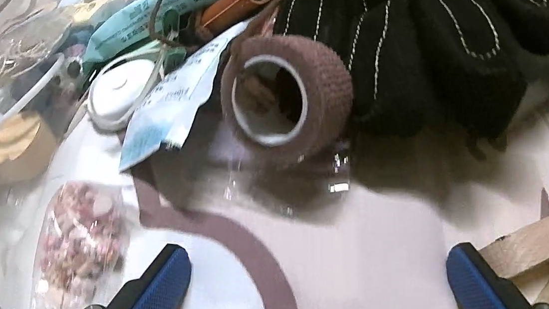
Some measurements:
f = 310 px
If I tell someone standing where the camera is to look right of the wooden block at (525, 248) to find the black glove, is that correct advice?
=> No.
To slip past the black glove without contact, should the gripper travel along the left or right part of the frame?
=> Left.
If the photo is trimmed a little at a time from the top, which of the tape roll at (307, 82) or the black glove gets cut off first?
=> The black glove.
From the camera's viewpoint, should the tape roll be moved right or left to close the sideways gap to the wooden block at (525, 248)?
=> Right.
If y counts upward from the bottom of the image, does max(y of the black glove, y of the tape roll) equal the y of the black glove?
=> Yes.
